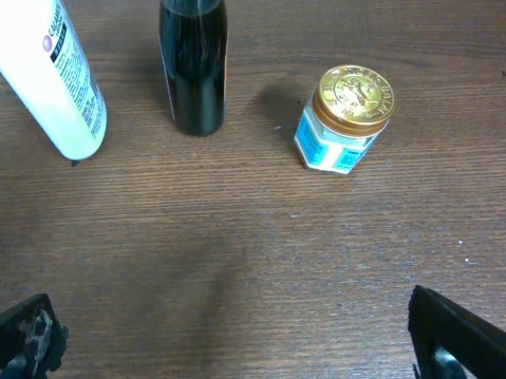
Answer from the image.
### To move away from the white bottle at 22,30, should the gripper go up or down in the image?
down

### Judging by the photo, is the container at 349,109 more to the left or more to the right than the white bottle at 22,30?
right

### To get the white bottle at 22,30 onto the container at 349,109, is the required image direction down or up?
down

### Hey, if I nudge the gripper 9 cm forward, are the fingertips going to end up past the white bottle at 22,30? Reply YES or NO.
YES

